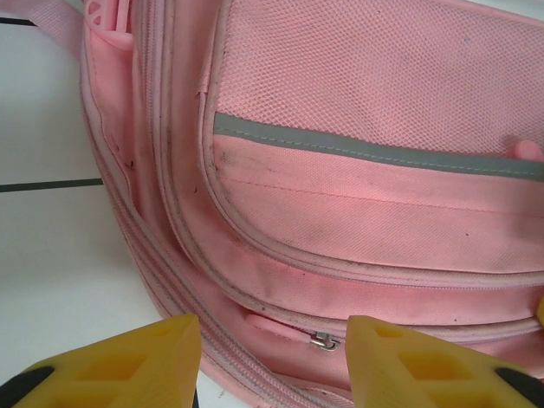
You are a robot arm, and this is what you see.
### Give me the depth of the spot at pixel column 497, row 251. Reply in plain English.
The spot at pixel column 497, row 251 sits about 0.165 m away.

### Give me the depth of the spot at pixel column 179, row 128. Reply in plain English.
The spot at pixel column 179, row 128 sits about 0.143 m away.

### Give me the depth of the spot at pixel column 72, row 178. Reply in plain English.
The spot at pixel column 72, row 178 sits about 0.185 m away.

### Give me the depth of the spot at pixel column 396, row 254. Reply in plain English.
The spot at pixel column 396, row 254 sits about 0.151 m away.

### Give me the depth of the spot at pixel column 323, row 396. Reply in plain English.
The spot at pixel column 323, row 396 sits about 0.153 m away.

### Give me the depth of the spot at pixel column 116, row 259. Reply in plain English.
The spot at pixel column 116, row 259 sits about 0.183 m away.

### Distance of the spot at pixel column 46, row 75 from camera < 0.5 m? Return a boolean.
true

### Based on this photo, what's the distance between the spot at pixel column 116, row 259 and the spot at pixel column 323, row 396? Reply in plain English.
I get 0.125 m.

